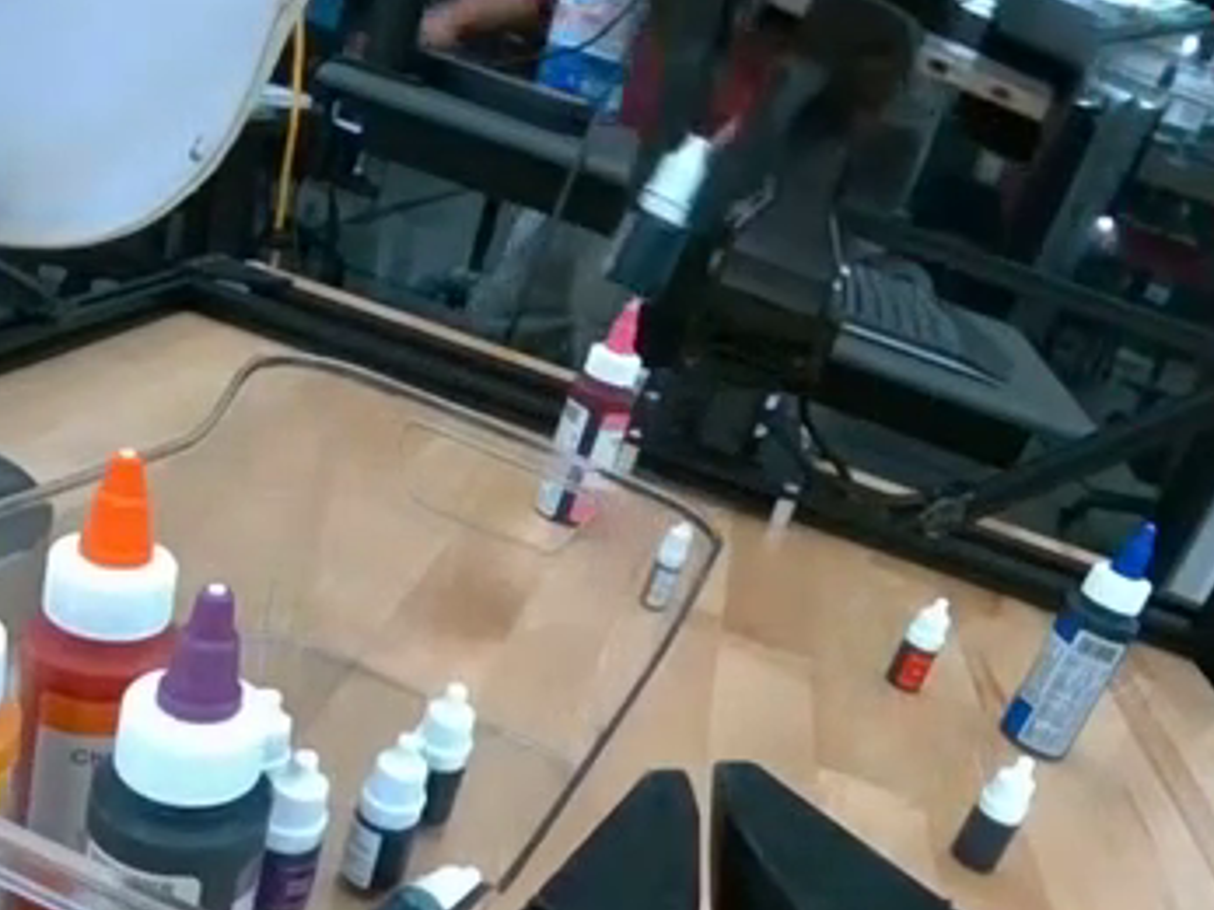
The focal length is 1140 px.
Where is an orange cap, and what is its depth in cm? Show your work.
Position in the image: (117, 533)
Endpoints: (117, 453), (117, 565)
Span in pixels = 565 − 453 = 112 px
Physical span ≈ 2.5 cm
Distance = focal length × physical span ÷ span in pixels = 1140 × 2.5 ÷ 112 = 25.4 cm
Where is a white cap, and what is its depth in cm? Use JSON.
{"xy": [397, 775], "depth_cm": 31.5}
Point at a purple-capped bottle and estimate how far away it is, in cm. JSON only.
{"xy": [180, 792], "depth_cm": 22.0}
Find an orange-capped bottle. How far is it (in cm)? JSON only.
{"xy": [99, 638], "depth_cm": 25.5}
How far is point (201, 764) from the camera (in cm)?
21.8
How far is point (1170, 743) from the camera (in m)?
0.630
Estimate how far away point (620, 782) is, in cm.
42.9
